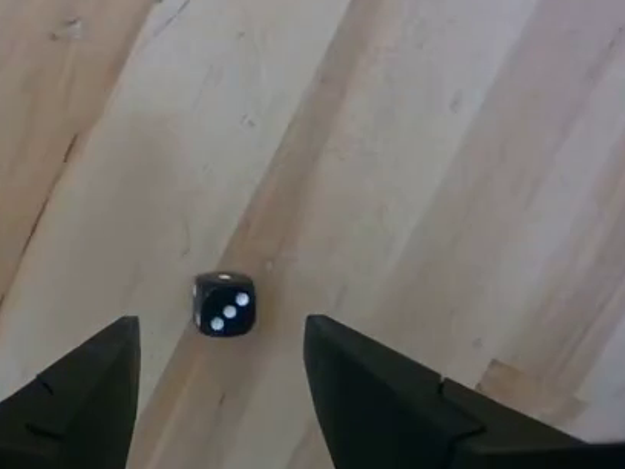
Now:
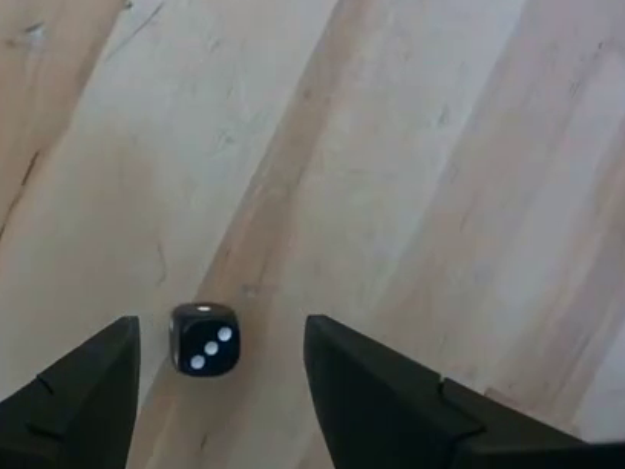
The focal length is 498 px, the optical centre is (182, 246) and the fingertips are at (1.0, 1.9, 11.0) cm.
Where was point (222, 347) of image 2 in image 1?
[240, 311]
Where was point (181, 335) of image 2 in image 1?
[203, 299]
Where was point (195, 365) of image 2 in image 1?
[215, 327]
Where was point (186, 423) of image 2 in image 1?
[205, 381]
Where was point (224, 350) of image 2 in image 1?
[242, 313]
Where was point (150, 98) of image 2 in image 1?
[178, 85]
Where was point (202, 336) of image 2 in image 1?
[222, 301]
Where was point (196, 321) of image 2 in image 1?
[217, 287]
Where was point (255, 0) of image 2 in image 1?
out of view
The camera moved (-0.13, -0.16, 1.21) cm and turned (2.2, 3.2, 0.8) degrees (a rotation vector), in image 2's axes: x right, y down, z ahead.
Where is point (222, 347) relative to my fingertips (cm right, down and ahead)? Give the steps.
Match in image 1: (240, 311)
Lens distortion: small
Corrected for the turn = (240, 311) rotated by (-2.2, -3.2, -0.8) degrees = (213, 330)
Disparity in y = 330 - 347 = -17 px
Pixels from centre = 330 - 246 = 84 px
Depth = (focal length * move down - pixels from centre * move ahead) / disparity = (498 * (-0.16) - 84 * 1.21) / (-17) = (-79.68 - 101.64) / (-17) = -181.32 / (-17) = 10.7 cm
Right of the camera = (x - centre x) * depth / focal length = (222 - 182) * 10.7 / 498 = 0.9 cm
Down from the camera = (y - centre y) * depth / focal length = (347 - 246) * 10.7 / 498 = 2.2 cm
From the fingertips = (right, down, depth) - fingertips = (0.9, 2.2, 10.7) - (1.0, 1.9, 11.0) = (-0.1, 0.3, -0.3) cm
Is that point where the fingertips would close? yes
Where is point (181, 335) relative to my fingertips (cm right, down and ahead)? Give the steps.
Match in image 1: (203, 299)
Lens distortion: small, but there's too little parallax to triangulate reliably
Depth by eye ~ 10.9 cm
Right of the camera = (x - centre x) * depth / focal length = (181 - 182) * 10.9 / 498 = 0.0 cm
Down from the camera = (y - centre y) * depth / focal length = (335 - 246) * 10.9 / 498 = 1.9 cm
From the fingertips = (right, down, depth) - fingertips = (0.0, 1.9, 10.9) - (1.0, 1.9, 11.0) = (-1.0, 0.0, -0.1) cm
Is that point where the fingertips would close? yes
